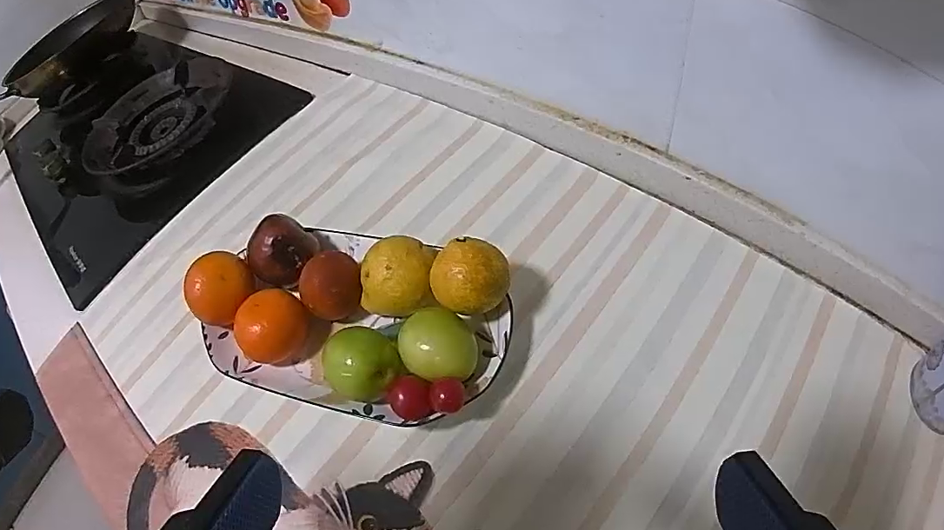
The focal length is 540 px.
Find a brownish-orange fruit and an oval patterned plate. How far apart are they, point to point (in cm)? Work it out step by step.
Brownish-orange fruit: at (328, 287), depth: about 40.9 cm
Oval patterned plate: at (299, 380), depth: about 40.9 cm
Gap in the image plane: about 7.9 cm
Depth gap = 40.9 - 40.9 = 0.0 cm
Total distance = sqrt(gap in the image plane^2 + depth gap^2) = sqrt(7.9^2 + 0.0^2) = 7.9 cm
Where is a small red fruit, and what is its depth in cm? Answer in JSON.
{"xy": [448, 393], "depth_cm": 35.9}
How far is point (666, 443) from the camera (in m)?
0.376
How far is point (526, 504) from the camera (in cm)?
36.0
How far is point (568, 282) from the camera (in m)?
0.458
